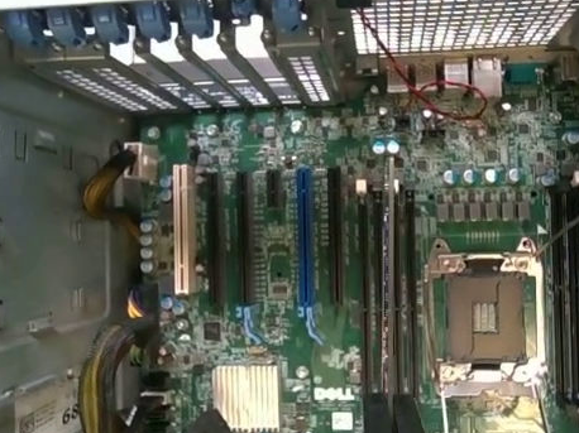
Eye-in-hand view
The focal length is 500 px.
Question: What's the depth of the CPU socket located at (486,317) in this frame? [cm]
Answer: ~32.4 centimetres

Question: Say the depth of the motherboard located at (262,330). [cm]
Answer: ~33.7 centimetres

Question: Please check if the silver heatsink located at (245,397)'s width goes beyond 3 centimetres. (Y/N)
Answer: Y

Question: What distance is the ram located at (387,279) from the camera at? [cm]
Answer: ~32.8 centimetres

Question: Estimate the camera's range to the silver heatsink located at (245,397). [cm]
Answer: ~32.8 centimetres

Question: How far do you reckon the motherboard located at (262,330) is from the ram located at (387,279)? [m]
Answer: ~0.092 metres

